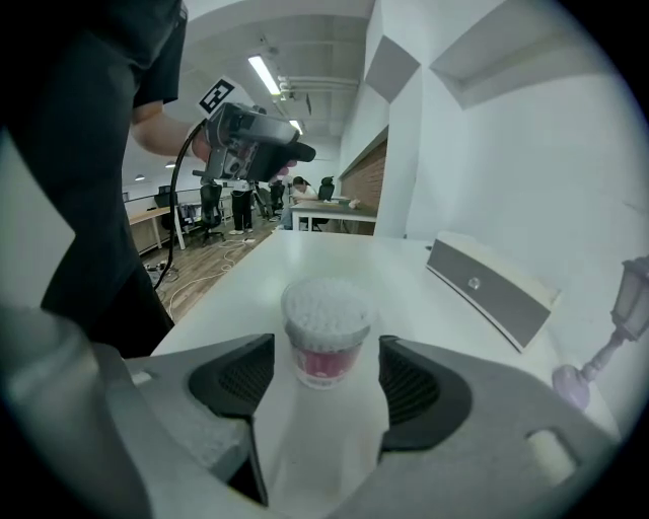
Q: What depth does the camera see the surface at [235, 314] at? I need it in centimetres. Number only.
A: 16.4
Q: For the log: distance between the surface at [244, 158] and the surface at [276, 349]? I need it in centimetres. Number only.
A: 28.0
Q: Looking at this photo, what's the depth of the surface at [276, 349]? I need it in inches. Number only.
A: 5.2
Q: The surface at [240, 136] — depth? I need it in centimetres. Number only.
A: 15.6
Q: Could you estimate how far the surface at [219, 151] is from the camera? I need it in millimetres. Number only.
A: 170
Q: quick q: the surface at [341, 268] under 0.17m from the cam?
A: No
